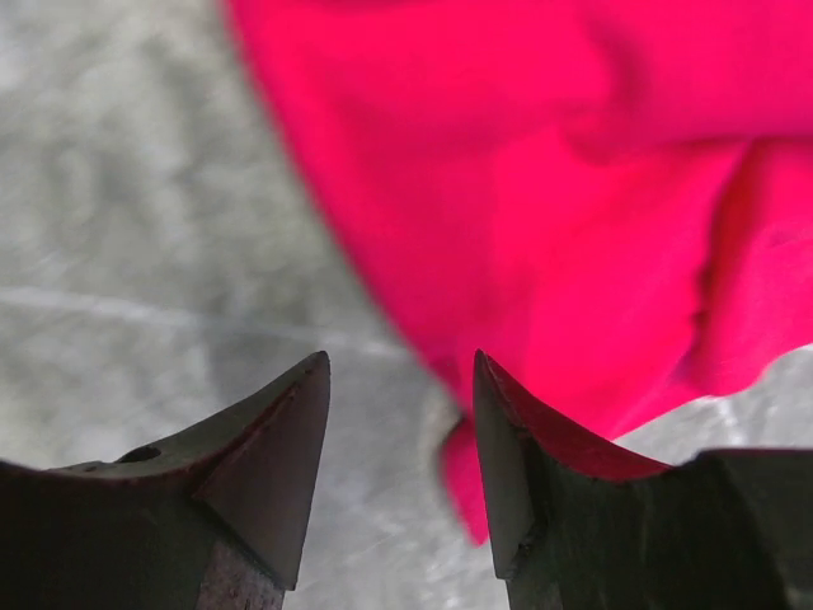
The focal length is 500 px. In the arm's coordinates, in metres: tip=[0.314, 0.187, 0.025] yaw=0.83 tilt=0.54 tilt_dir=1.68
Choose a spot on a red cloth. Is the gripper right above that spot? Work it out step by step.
Red cloth: pixel (563, 187)
Going straight down, the gripper lands at: (382, 339)
Error right in the image ≈ 0.060 m
Error up in the image ≈ 0.045 m
Image right, in the arm's axes = (cos(yaw), sin(yaw)) = (cos(0.83), sin(0.83)) = (0.675, 0.738)
Image up, in the arm's axes = (-sin(yaw), cos(yaw)) = (-0.738, 0.675)
Move = error right × image right + error up × image up = 0.060 × (0.675, 0.738) + 0.045 × (-0.738, 0.675) = (0.007, 0.075) m
Goal = tip + move = (0.314, 0.187) + (0.007, 0.075) = (0.321, 0.262) m
Length of the move = √(0.007² + 0.075²) = 0.075 m
Lined up (within 0.02 m)? 0.075 ≥ 0.02, so no
